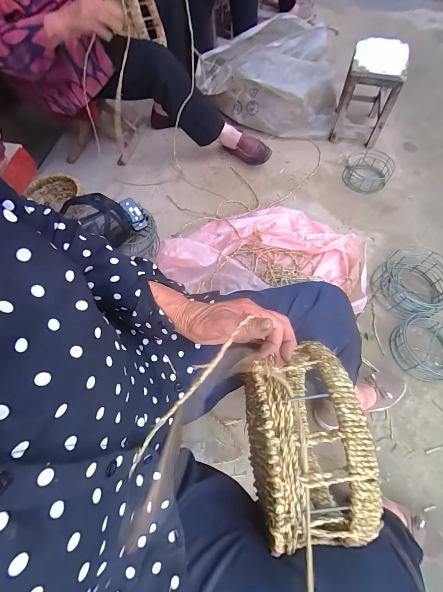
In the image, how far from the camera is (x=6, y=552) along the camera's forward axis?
0.485 feet

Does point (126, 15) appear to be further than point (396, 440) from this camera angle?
Yes

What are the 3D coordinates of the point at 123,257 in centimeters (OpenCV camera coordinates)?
(-12.1, -4.9, 34.1)

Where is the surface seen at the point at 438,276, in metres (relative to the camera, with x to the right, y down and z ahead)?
(0.696, -0.066, 0.863)

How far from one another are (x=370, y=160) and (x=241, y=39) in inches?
33.80

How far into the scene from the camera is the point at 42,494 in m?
0.164

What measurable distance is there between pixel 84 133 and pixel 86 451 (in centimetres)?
140.6

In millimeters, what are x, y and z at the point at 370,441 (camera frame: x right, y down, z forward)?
(141, 136, 263)

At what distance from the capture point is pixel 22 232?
0.185 metres

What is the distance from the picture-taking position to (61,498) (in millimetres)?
175

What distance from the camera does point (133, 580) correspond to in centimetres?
28.8

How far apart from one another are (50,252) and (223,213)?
927 millimetres

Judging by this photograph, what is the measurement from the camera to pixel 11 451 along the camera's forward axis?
0.509ft

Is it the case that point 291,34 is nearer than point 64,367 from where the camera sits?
No

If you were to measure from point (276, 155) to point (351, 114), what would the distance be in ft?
1.636

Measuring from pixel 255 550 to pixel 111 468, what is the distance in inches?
7.65

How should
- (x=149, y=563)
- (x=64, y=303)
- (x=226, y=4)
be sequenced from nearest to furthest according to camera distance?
1. (x=64, y=303)
2. (x=149, y=563)
3. (x=226, y=4)

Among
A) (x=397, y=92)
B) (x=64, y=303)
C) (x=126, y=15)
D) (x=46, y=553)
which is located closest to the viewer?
(x=46, y=553)

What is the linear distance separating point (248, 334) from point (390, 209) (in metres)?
1.049

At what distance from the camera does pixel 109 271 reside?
1.074 feet

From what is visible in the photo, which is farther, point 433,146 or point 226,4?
point 226,4

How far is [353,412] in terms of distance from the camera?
272mm

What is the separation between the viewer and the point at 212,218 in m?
1.008
